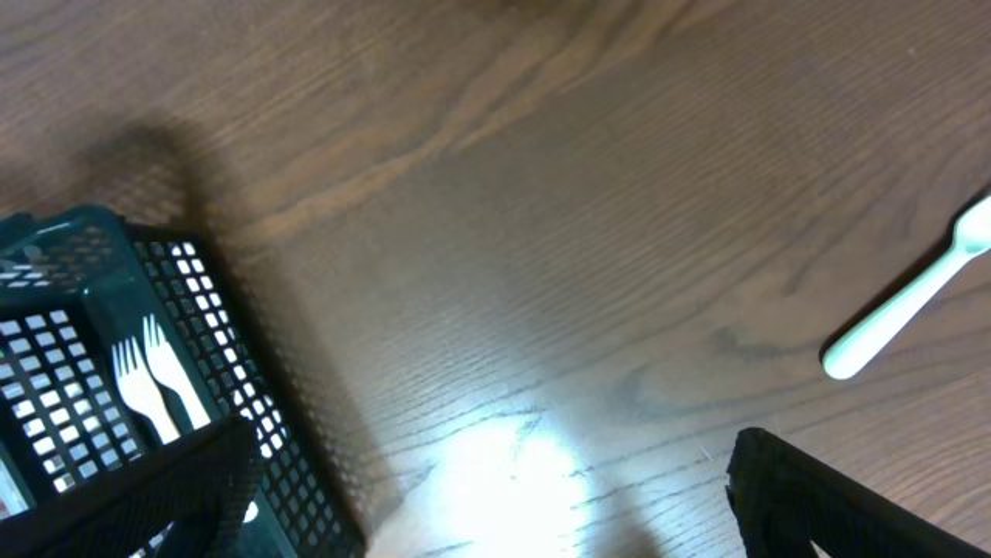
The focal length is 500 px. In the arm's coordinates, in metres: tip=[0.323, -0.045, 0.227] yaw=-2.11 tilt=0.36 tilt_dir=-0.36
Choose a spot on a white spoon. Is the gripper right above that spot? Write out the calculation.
White spoon: pixel (864, 340)
Going straight down, the gripper lands at: (516, 302)
Offset right in the picture: about 0.219 m
Offset up in the picture: about -0.019 m
Picture right, in the arm's axes = (cos(yaw), sin(yaw)) = (cos(-2.11), sin(-2.11)) = (-0.513, -0.858)
Picture up, in the arm's axes = (-sin(yaw), cos(yaw)) = (0.858, -0.513)
Move = offset right * picture right + offset up * picture up = 0.219 * (-0.513, -0.858) + (-0.019) * (0.858, -0.513) = (-0.129, -0.178) m
Target = tip + move = (0.323, -0.045) + (-0.129, -0.178) = (0.194, -0.223) m
Length of the move = sqrt((-0.129)^2 + (-0.178)^2) = 0.220 m
Lined up (within 0.02 m)? 0.220 >= 0.02, so no
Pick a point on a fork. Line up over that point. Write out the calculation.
Fork: pixel (135, 385)
Going straight down, the gripper lands at: (516, 302)
Offset right in the picture: about -0.261 m
Offset up in the picture: about -0.060 m
Picture right, in the arm's axes = (cos(yaw), sin(yaw)) = (cos(-2.11), sin(-2.11)) = (-0.513, -0.858)
Picture up, in the arm's axes = (-sin(yaw), cos(yaw)) = (0.858, -0.513)
Move = offset right * picture right + offset up * picture up = -0.261 * (-0.513, -0.858) + (-0.060) * (0.858, -0.513) = (0.082, 0.255) m
Target = tip + move = (0.323, -0.045) + (0.082, 0.255) = (0.405, 0.210) m
Length of the move = sqrt(0.082^2 + 0.255^2) = 0.268 m
Lined up already (within 0.02 m)? 0.268 >= 0.02, so no
